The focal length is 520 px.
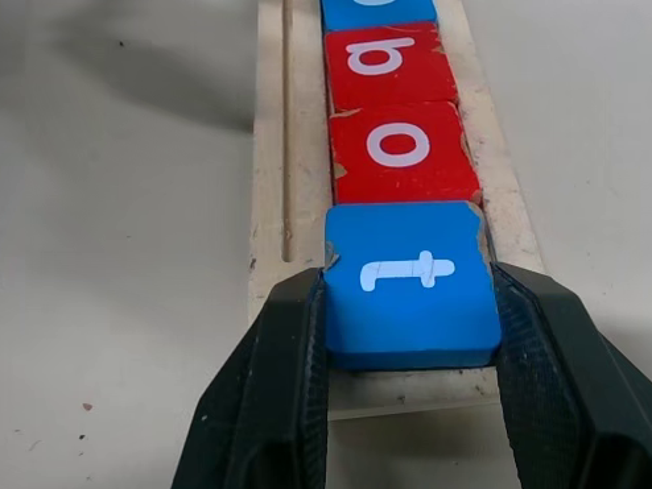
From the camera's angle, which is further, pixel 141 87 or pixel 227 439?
pixel 141 87

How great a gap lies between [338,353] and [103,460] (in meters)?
0.050

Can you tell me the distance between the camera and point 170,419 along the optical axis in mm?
102

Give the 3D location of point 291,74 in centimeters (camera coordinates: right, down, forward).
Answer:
(-0.9, -4.6, 14.0)

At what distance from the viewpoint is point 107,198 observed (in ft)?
0.431

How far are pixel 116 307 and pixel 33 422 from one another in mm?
26

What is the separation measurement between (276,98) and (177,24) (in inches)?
2.11

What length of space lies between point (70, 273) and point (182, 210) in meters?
0.029

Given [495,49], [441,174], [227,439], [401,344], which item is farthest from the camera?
[495,49]

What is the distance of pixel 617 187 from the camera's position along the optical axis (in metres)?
0.119

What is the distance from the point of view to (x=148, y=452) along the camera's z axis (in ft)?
0.326

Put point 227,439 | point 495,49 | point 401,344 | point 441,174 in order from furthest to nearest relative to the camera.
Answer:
point 495,49, point 441,174, point 401,344, point 227,439

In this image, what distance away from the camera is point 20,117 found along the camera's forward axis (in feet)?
0.489

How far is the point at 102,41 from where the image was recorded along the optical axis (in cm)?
16.4

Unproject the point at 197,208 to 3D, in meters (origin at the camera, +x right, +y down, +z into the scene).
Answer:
(-0.031, -0.009, 0.126)

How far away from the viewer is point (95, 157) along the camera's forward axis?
13.9 cm

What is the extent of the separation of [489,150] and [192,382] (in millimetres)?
83

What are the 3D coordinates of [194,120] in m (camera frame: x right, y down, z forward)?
(-0.035, -0.033, 0.141)

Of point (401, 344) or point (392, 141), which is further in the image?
point (392, 141)

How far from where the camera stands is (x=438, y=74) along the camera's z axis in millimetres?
127

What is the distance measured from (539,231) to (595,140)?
3.3cm

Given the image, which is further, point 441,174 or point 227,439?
point 441,174

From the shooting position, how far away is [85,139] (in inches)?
5.61
